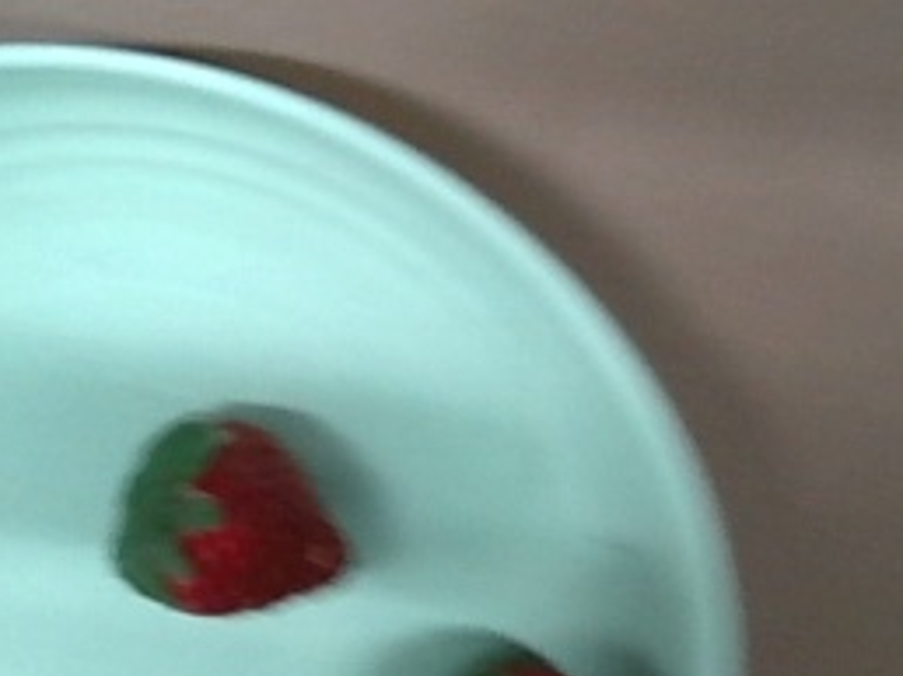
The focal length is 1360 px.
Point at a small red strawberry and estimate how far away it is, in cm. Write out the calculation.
Location: (225, 530)
Endpoints: (128, 577), (302, 472)
Size in pixels = √((302 − 128)² + (577 − 472)²) = 203 px
Real size ≈ 3.1 cm
Distance from the camera = focal length × real size ÷ size in pixels = 1360 × 3.1 ÷ 203 = 20.8 cm
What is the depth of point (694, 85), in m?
0.208
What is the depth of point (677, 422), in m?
0.229
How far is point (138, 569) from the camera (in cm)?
20.3
